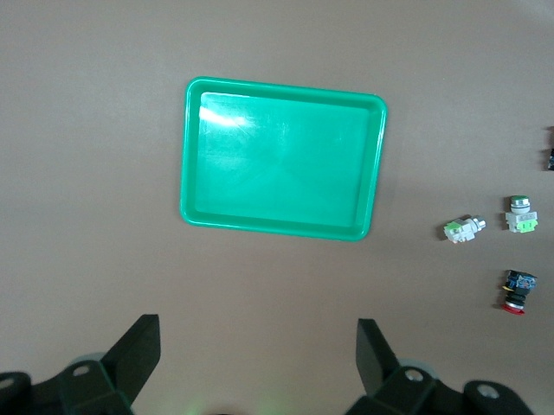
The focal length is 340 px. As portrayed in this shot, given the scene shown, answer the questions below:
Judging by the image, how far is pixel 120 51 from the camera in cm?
56.4

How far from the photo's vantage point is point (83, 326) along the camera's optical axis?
66.4cm

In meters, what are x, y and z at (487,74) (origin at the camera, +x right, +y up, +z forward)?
(0.357, 0.235, 0.571)

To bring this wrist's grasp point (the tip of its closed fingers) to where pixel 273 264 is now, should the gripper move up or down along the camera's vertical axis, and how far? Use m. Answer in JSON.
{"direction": "down", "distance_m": 0.038}

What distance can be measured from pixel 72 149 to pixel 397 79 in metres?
0.586

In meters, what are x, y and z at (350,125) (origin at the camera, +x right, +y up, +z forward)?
(0.123, 0.150, 0.587)

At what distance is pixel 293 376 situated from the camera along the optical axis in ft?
2.250

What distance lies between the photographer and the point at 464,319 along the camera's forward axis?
2.169 ft

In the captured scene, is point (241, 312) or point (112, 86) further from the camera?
point (241, 312)

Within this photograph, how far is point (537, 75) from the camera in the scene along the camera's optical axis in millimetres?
572

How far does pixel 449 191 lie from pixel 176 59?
0.537 m

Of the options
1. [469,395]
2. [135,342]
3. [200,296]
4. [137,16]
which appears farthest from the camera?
[200,296]

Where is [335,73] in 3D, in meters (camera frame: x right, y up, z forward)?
(0.095, 0.236, 0.571)

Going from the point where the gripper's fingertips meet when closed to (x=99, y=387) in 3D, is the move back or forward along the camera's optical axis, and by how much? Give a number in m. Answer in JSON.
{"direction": "back", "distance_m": 0.070}

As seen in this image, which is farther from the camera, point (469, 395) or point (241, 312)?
point (241, 312)

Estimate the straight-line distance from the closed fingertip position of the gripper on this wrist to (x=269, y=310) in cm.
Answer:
51.1

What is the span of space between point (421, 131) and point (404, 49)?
0.463 ft

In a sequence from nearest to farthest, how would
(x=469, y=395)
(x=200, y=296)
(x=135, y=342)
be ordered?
1. (x=469, y=395)
2. (x=135, y=342)
3. (x=200, y=296)

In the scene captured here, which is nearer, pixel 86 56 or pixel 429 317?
pixel 86 56

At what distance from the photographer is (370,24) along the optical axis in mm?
556

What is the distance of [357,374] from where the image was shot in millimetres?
685

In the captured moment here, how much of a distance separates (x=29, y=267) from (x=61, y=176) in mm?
194

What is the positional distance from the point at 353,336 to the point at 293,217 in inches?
10.77

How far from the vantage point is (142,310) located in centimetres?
65.8

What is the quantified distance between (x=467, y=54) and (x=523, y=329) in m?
0.543

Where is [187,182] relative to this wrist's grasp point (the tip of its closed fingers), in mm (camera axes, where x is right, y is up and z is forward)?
(-153, 112, 428)

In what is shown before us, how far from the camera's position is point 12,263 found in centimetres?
63.8
